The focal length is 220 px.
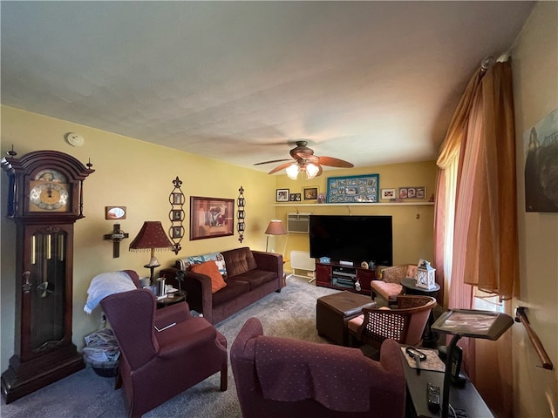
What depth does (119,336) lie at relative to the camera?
4.84 ft

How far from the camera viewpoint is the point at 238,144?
10.1 ft

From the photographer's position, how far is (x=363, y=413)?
1091mm

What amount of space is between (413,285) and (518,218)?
227 cm

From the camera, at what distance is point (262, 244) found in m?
5.29

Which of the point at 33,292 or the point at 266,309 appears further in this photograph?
the point at 266,309

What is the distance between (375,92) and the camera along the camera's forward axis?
67.1 inches

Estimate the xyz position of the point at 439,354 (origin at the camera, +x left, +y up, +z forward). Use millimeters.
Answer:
(-1126, -1022, 1571)

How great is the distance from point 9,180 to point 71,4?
6.13ft

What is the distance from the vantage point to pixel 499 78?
1.24 meters

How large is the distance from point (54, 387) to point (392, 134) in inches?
163

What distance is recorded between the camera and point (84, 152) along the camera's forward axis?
7.95ft

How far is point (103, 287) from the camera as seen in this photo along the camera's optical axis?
1.70 meters

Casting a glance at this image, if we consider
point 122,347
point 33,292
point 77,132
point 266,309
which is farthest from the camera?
point 266,309

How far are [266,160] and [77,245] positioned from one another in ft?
9.30

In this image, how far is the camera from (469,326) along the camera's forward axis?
1.06 metres

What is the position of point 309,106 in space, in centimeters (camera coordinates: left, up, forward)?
(-27, 88, 194)

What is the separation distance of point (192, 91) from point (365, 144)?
228cm

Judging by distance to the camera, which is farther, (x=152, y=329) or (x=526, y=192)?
(x=152, y=329)

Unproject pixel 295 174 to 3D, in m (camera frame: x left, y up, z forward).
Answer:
(-0.21, 0.45, 2.92)

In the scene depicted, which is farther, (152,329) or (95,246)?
(95,246)

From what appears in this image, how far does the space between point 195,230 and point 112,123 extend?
188cm

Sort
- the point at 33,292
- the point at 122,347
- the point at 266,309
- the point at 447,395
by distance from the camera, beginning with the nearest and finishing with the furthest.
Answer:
the point at 447,395 < the point at 122,347 < the point at 33,292 < the point at 266,309
